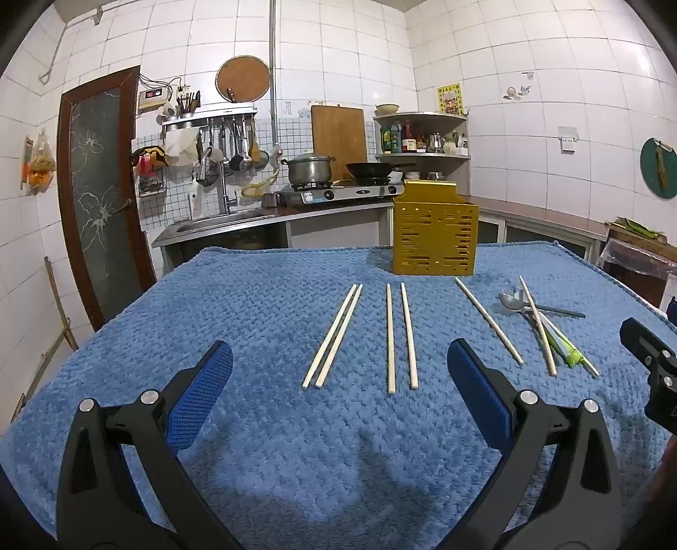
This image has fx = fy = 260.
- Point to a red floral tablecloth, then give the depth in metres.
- No red floral tablecloth in view, so I can't say.
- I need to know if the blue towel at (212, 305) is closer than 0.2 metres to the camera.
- no
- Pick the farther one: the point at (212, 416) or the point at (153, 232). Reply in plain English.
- It's the point at (153, 232).
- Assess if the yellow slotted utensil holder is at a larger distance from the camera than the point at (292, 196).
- no
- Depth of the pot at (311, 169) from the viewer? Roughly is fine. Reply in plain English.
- About 1.3 metres.
